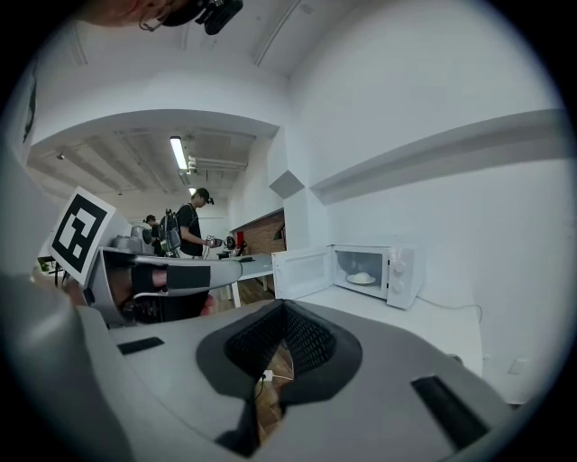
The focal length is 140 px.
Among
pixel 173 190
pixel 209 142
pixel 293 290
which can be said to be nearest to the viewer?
pixel 293 290

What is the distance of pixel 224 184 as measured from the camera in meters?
4.584

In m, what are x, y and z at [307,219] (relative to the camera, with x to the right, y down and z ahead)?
(0.164, -0.096, 1.118)

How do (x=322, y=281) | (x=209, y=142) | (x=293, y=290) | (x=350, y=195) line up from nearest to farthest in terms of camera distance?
1. (x=293, y=290)
2. (x=322, y=281)
3. (x=350, y=195)
4. (x=209, y=142)

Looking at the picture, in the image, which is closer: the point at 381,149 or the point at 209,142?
the point at 381,149

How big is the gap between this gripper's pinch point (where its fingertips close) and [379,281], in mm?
718

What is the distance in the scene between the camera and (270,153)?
1351mm

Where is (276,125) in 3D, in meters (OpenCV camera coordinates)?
(-0.115, -1.024, 1.128)

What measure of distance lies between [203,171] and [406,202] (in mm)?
4219

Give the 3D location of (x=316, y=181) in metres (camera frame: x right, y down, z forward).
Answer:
(0.229, -0.395, 1.038)

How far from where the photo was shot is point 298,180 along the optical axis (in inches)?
43.42

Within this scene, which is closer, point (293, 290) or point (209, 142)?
point (293, 290)

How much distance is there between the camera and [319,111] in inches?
35.93

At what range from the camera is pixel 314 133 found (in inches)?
39.65

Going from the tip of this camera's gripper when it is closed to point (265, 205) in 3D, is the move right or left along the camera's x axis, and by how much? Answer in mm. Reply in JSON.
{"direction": "left", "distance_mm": 349}

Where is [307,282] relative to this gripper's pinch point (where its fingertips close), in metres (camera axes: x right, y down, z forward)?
(0.111, 0.218, 0.580)

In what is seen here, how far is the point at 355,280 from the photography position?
66.4cm

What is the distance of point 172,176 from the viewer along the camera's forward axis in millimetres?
3685

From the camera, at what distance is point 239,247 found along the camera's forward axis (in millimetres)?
3697

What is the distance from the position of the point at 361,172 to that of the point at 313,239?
631 mm

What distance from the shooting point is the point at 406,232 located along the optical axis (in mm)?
634

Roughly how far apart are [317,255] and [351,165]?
590mm

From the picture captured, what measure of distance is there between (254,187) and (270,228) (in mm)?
941

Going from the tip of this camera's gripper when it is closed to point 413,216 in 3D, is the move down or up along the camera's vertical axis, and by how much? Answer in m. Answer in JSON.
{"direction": "up", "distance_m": 0.137}

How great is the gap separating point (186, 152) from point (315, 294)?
11.101ft

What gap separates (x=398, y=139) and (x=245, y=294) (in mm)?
2928

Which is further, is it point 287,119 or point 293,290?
point 287,119
